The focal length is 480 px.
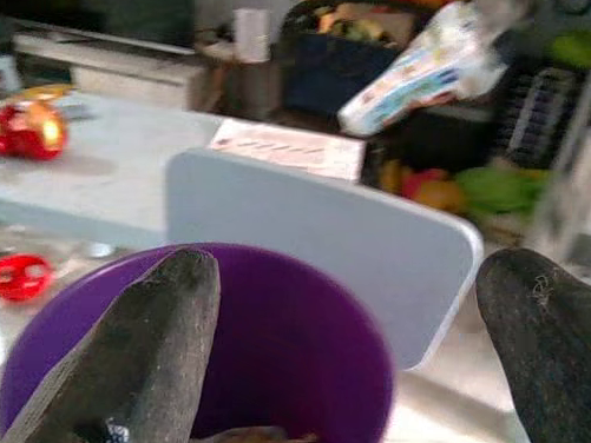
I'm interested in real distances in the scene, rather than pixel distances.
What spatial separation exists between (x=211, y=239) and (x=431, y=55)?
34.47 inches

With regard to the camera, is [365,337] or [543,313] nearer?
[543,313]

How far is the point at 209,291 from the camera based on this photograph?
0.306 feet

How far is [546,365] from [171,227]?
0.565m

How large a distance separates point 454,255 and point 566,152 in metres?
1.036

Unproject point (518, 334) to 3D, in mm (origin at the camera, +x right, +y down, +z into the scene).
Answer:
(39, 20, 83)

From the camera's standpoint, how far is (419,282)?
51.7 centimetres

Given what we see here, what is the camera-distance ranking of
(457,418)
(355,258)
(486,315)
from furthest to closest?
(457,418) > (355,258) > (486,315)

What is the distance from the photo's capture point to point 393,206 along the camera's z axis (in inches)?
19.70

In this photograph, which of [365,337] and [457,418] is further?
[457,418]

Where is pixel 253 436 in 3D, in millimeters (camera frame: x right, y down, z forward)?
(-47, 239, 526)

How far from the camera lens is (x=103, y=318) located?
0.072 m

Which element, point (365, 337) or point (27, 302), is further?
point (27, 302)

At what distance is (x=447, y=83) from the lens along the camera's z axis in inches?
47.08

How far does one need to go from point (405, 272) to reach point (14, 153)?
0.710m

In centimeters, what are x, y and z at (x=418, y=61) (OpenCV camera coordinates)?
(31.1, -40.4, 121.3)

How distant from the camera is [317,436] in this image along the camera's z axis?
0.476m

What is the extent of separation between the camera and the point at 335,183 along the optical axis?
526 mm

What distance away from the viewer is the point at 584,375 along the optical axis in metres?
0.064

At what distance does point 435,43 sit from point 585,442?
1302 mm

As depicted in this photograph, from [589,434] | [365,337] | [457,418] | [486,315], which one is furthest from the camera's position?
[457,418]

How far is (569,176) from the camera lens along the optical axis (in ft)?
4.236

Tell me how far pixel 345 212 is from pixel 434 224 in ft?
0.313
